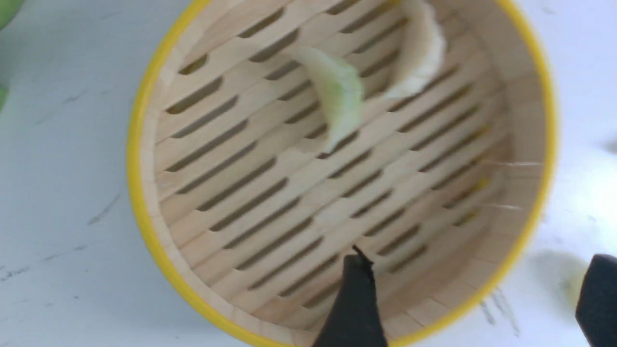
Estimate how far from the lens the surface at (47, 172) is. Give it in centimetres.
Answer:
25.4 centimetres
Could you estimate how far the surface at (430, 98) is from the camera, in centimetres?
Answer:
25.6 centimetres
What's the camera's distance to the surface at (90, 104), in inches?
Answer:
10.1 inches
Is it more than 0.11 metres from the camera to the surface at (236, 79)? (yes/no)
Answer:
yes
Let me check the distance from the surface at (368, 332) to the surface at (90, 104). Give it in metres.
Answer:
0.238 metres
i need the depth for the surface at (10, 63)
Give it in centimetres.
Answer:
24.9 centimetres
